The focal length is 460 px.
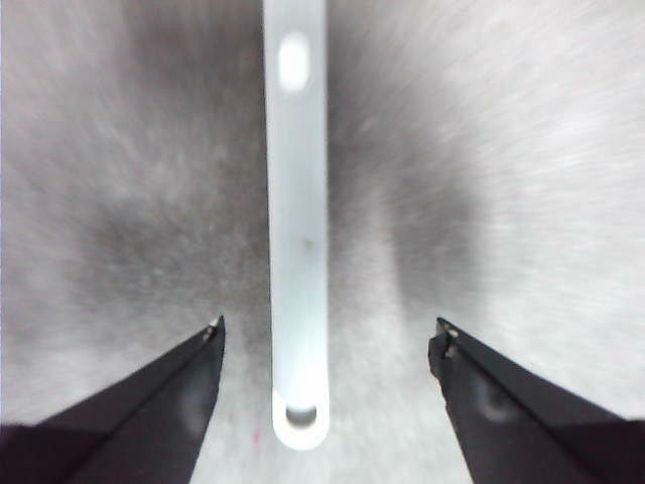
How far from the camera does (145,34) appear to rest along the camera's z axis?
0.508 feet

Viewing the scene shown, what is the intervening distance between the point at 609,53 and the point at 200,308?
0.185 metres

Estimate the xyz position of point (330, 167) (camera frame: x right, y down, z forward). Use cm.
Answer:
(0.0, -2.7, 16.3)

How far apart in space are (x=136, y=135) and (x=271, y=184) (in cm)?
4.8

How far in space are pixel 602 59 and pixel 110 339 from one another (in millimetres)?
210

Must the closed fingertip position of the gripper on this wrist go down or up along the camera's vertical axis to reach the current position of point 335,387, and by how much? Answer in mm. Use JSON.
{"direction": "down", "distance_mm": 24}

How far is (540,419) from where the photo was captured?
0.080 meters

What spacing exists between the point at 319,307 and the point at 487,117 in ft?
0.314

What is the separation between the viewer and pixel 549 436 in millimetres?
77

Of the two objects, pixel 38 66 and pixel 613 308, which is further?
pixel 613 308

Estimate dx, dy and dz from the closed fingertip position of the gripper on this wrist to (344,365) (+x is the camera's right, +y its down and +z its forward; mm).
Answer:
(5, 17, 29)

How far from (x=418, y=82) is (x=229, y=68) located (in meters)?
0.068

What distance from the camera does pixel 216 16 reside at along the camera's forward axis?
15.9 cm

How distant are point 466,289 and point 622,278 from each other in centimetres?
6.6

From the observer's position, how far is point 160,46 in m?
0.155

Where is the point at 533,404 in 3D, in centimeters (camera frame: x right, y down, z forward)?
(3.7, 3.0, 8.4)

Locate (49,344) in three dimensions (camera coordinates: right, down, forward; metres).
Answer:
(-0.090, 0.033, 0.147)

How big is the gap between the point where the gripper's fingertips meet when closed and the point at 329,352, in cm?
3.0

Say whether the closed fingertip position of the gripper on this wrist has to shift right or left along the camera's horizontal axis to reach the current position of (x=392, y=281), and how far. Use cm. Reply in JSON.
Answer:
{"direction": "right", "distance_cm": 2.3}

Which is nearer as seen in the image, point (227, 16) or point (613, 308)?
point (227, 16)

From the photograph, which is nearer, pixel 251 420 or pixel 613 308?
pixel 251 420

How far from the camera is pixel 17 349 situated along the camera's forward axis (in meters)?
0.146

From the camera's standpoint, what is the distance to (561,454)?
74mm

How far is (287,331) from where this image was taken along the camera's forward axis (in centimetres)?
14.6

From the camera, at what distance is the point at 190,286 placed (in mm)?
154
